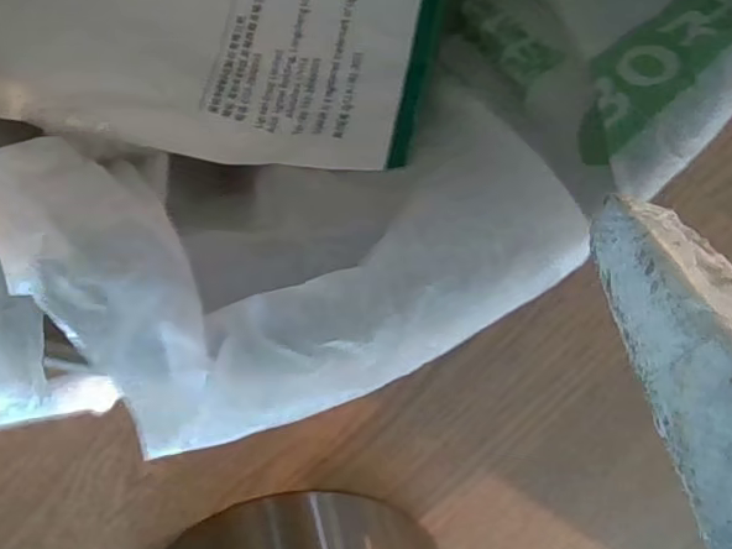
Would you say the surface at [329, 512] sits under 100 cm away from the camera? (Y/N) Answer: Y
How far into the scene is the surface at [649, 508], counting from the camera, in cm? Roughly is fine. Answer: The camera is 72 cm from the surface at [649, 508].
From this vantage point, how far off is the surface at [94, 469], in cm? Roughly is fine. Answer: About 55 cm.
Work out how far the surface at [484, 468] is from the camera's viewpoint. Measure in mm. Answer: 650 mm or so.
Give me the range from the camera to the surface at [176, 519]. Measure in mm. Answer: Roughly 586 mm from the viewpoint.
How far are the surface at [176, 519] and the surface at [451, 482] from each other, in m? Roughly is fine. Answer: Somewhere around 0.22 m.
